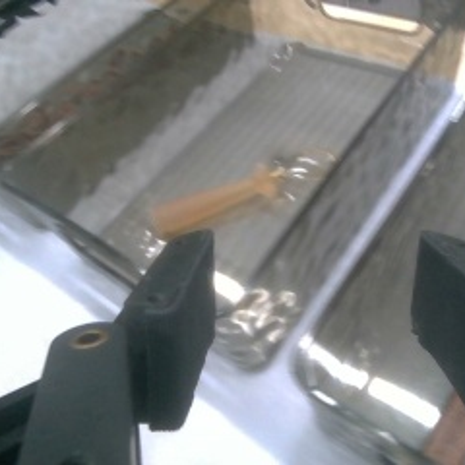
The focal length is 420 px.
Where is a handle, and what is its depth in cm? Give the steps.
Location: (185, 214)
Edge pixels: (154, 226), (282, 177)
Apparent size = √((282 - 154)² + (226 - 177)²) = 137 px
Actual size ≈ 8.7 cm
Depth = focal length × actual size / apparent size = 420 × 8.7 / 137 = 26.7 cm
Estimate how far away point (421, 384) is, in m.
0.198
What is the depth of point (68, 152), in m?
0.239
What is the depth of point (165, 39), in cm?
30.0
